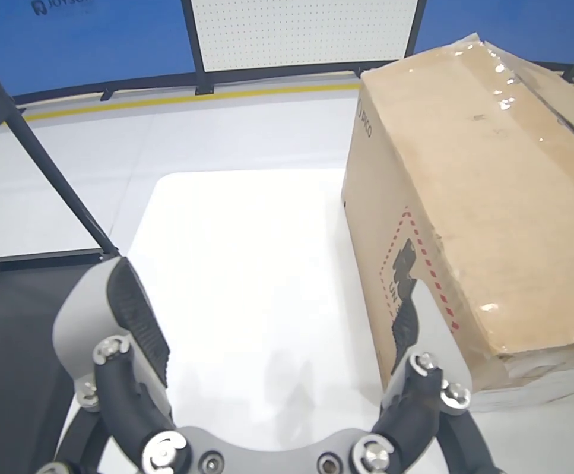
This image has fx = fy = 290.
distance between the box at 499,190 and the spot at 112,43: 91.8 inches.
range to the box at 499,190: 7.3 inches.
depth to the spot at 90,353: 3.0 inches.
the spot at 249,21 distance from viewpoint: 73.7 inches.
nearer to lens (the spot at 82,207 / the spot at 216,109): The spot at 82,207.
the spot at 380,429 distance to camera: 2.7 inches.
